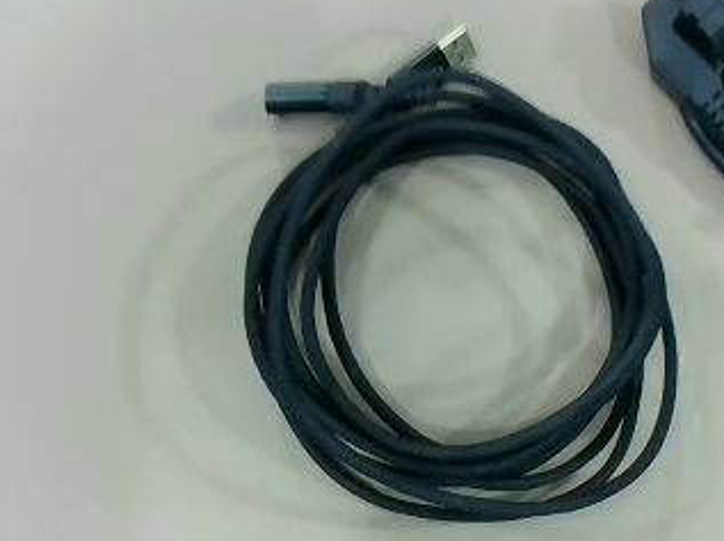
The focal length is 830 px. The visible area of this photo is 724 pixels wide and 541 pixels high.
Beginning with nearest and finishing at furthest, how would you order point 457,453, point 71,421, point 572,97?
point 457,453 → point 71,421 → point 572,97

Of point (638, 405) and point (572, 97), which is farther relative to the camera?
point (572, 97)

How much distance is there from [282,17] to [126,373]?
0.440 feet

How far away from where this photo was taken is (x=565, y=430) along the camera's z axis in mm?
241

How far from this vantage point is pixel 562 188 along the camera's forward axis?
27.0cm

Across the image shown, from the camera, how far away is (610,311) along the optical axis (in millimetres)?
268

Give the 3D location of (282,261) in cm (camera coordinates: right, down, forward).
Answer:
(-2.5, -0.3, 25.4)

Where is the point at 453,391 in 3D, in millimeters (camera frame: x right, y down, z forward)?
(29, 39, 262)

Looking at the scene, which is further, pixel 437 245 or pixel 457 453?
pixel 437 245

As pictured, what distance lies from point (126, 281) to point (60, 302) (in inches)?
0.95

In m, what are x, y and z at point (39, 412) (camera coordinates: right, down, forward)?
(-0.108, 0.044, 0.258)

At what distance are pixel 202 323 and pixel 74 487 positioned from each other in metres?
0.069

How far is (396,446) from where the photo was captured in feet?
0.782

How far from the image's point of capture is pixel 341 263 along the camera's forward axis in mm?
269

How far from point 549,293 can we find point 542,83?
0.249 ft

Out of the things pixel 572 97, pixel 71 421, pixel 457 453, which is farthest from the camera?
pixel 572 97

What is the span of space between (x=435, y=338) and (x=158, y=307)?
0.298ft

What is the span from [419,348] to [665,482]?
0.095m

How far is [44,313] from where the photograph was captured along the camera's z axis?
26.4cm

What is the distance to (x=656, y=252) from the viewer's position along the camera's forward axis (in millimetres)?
253

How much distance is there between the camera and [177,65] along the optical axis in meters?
0.283

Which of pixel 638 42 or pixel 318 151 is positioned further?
pixel 638 42

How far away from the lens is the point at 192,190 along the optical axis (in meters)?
0.274
